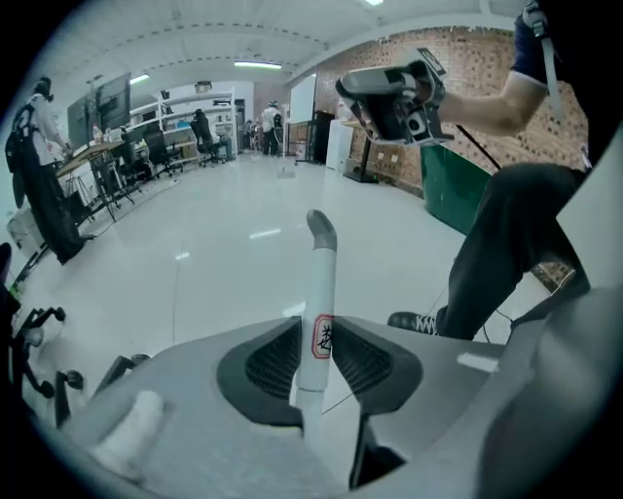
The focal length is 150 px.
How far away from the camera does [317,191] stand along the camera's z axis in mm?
1320

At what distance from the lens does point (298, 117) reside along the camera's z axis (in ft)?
8.085

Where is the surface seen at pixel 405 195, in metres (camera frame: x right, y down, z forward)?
(1.171, -0.643, 1.647)

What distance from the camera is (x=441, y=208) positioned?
3.598 feet

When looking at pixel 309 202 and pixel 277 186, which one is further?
pixel 277 186

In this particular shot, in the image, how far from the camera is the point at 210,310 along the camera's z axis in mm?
377

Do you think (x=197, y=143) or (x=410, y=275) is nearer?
(x=410, y=275)

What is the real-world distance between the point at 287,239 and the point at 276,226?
134 mm

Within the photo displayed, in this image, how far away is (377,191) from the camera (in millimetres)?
1589

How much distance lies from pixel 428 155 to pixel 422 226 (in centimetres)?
67.6

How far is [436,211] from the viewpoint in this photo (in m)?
1.161

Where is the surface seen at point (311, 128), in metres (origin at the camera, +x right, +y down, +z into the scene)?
(-0.033, -2.278, 2.402)

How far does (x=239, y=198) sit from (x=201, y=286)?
2.785ft

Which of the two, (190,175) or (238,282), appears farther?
(190,175)

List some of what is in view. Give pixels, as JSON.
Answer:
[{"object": "red-bordered label", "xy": [323, 337]}]

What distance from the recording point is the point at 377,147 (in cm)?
195.9

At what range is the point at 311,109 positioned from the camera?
84.40 inches

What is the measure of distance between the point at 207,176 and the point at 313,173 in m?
1.527
